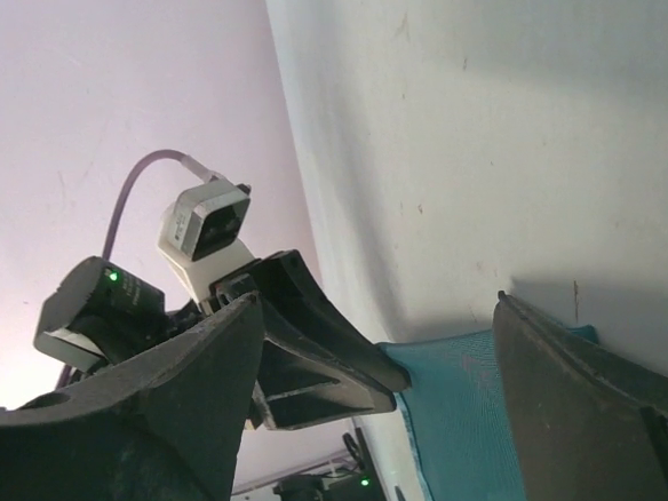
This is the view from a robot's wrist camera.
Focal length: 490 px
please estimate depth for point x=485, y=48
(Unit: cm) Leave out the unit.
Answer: 12.2
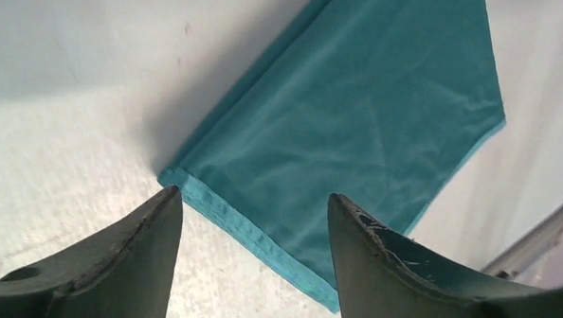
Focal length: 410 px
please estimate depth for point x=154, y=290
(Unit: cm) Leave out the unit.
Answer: 10.7
